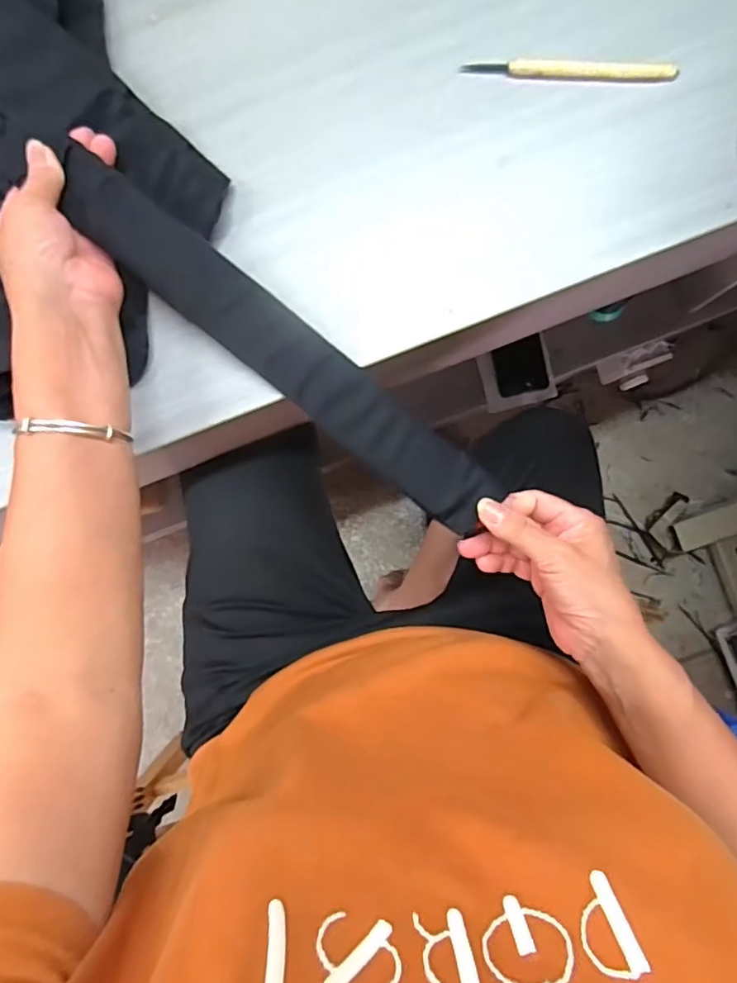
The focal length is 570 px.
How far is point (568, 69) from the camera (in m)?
0.40
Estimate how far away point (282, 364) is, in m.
0.39
